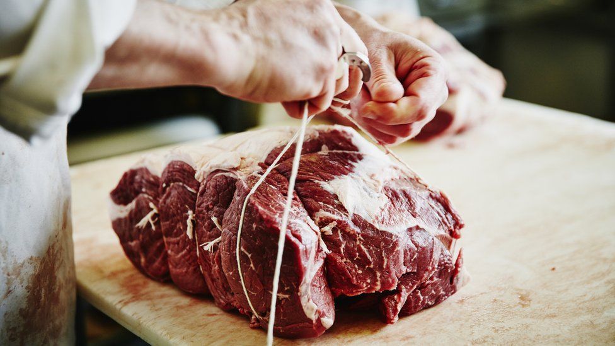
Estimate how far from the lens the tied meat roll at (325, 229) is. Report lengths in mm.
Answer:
About 727 mm
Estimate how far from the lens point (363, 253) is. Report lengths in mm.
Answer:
About 724 mm
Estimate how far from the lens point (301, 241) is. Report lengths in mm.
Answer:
About 698 mm
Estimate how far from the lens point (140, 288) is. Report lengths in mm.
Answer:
About 811 mm
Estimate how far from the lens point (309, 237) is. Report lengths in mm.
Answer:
About 705 mm
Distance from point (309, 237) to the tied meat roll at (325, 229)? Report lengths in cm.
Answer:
About 2.6 cm
